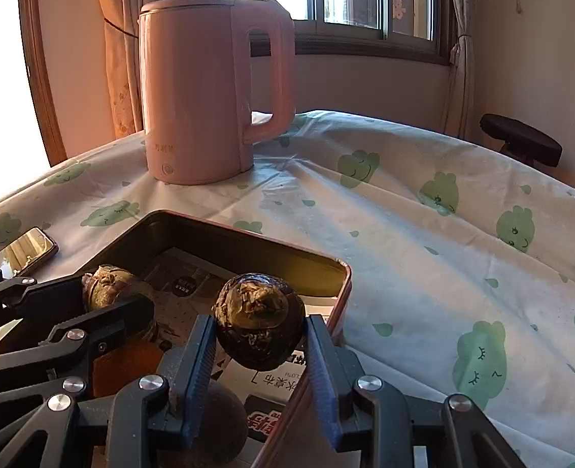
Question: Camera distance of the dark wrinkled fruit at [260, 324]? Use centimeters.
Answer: 10.8 cm or so.

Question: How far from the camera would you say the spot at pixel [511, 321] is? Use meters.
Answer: Roughly 0.181 m from the viewpoint.

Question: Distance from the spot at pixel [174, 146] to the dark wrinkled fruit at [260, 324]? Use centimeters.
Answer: Estimated: 27.7 cm.

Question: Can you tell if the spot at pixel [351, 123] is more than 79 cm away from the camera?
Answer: No.

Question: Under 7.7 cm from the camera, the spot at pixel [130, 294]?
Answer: No.

